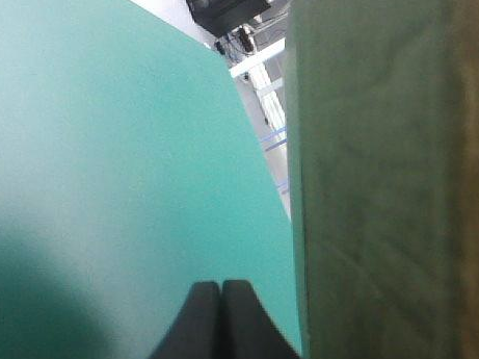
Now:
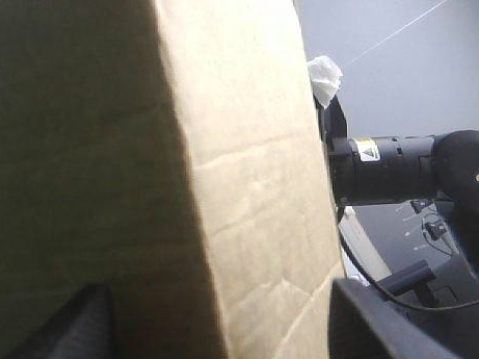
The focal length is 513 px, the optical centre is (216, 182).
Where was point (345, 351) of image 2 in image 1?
on the gripper
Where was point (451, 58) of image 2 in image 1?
out of view
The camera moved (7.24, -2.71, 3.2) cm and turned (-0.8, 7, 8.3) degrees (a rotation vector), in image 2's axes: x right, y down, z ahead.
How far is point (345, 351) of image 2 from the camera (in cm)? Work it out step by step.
Match in image 1: it moves with the camera, so can't triangulate
Depth by eye ≈ 10.6 cm
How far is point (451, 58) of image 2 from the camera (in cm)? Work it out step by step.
Match in image 1: out of view, so can't triangulate
Depth by eye ≈ 317.0 cm
